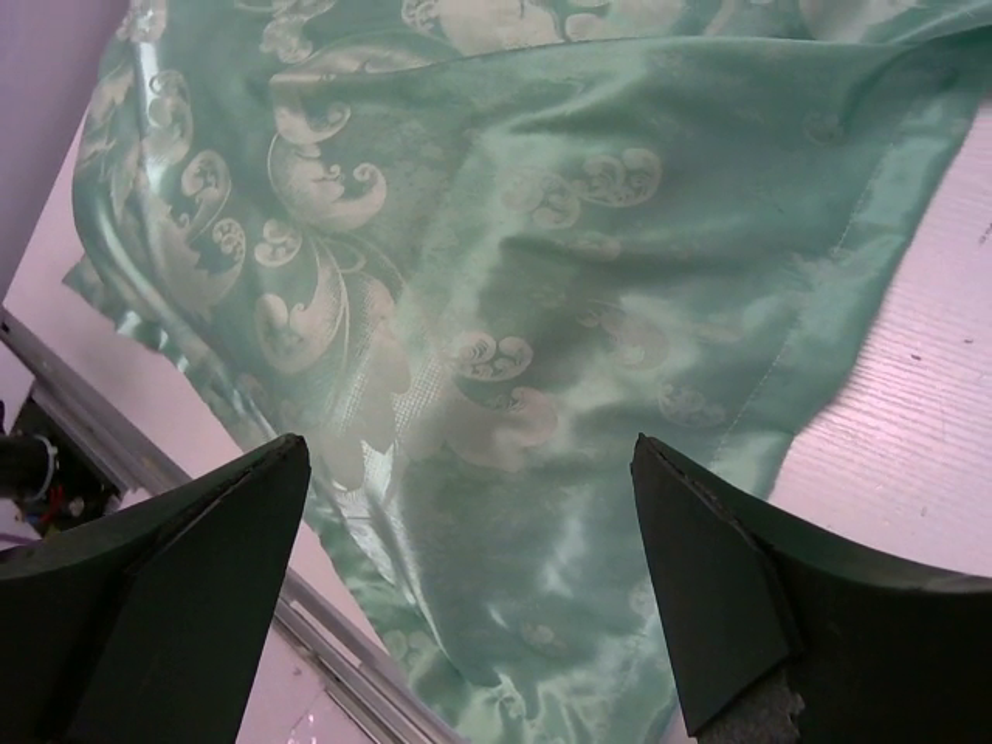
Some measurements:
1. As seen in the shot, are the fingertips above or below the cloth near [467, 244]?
below
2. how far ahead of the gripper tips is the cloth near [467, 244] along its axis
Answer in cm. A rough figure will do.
17
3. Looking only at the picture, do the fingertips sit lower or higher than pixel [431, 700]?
higher
